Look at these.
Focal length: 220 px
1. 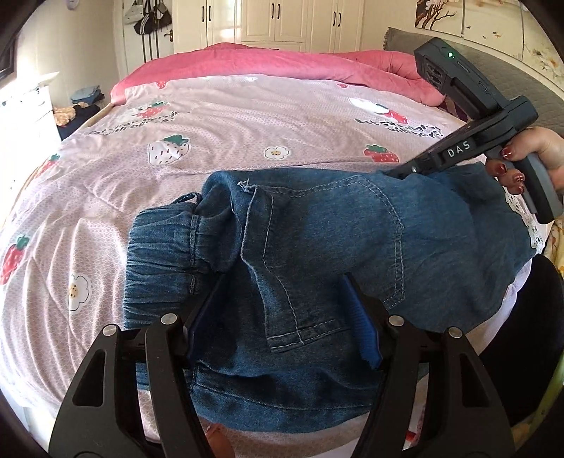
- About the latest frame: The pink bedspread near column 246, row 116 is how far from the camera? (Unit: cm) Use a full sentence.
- Relative to the camera, the pink bedspread near column 246, row 116 sits at a depth of 33.4 cm.
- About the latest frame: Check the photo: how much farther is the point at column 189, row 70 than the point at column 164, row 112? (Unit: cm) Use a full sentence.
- The depth of the point at column 189, row 70 exceeds that of the point at column 164, row 112 by 17.6 cm.
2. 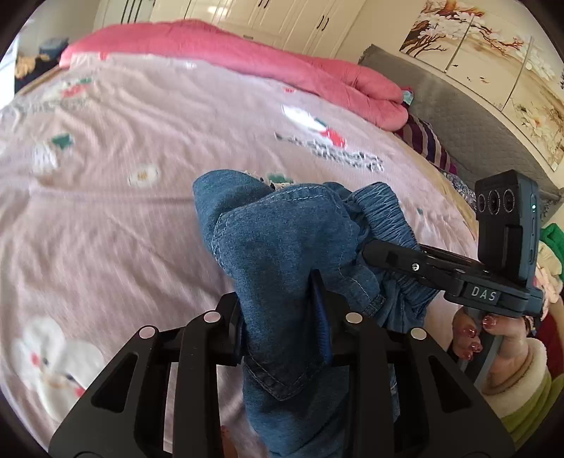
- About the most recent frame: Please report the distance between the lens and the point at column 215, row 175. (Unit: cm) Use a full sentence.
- Seen from the camera, the point at column 215, row 175 lies at a depth of 12.7 cm.
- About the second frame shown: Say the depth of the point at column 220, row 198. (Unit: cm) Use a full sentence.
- The range from the camera to the point at column 220, row 198 is 11.1 cm.
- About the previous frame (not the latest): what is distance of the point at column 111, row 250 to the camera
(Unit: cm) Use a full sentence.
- The estimated depth of the point at column 111, row 250 from the camera is 13.4 cm.
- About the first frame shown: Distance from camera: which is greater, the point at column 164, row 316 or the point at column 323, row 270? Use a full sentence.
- Measured from the camera, the farther of the point at column 164, row 316 and the point at column 323, row 270 is the point at column 323, row 270.
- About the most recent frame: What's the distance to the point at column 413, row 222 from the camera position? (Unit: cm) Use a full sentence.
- The camera sees the point at column 413, row 222 at a depth of 32.4 cm.
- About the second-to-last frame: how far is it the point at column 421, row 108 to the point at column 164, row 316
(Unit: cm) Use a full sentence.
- The actual distance between the point at column 421, row 108 and the point at column 164, row 316 is close to 84.1 cm.
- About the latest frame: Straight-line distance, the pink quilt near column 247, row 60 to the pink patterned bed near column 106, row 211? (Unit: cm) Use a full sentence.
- The distance of the pink quilt near column 247, row 60 from the pink patterned bed near column 106, row 211 is about 61.8 cm.
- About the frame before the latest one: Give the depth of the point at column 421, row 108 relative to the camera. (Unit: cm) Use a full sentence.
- The picture puts the point at column 421, row 108 at a depth of 55.4 cm.
